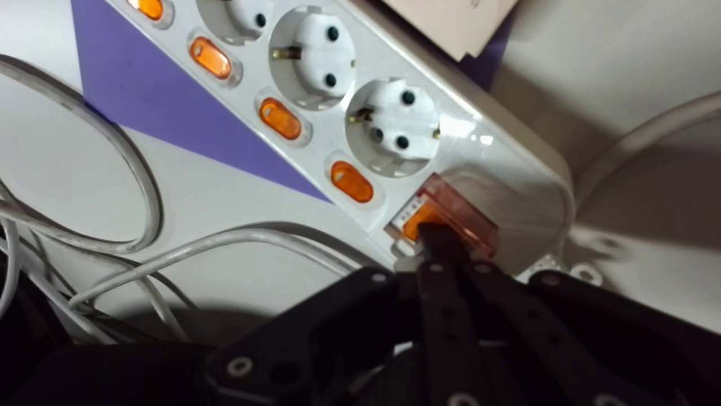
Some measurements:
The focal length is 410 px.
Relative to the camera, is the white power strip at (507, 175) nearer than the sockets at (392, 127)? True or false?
True.

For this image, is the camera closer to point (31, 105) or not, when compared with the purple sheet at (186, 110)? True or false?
False.

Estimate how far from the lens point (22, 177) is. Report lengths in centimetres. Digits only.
35.0

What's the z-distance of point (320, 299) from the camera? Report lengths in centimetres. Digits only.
10.9

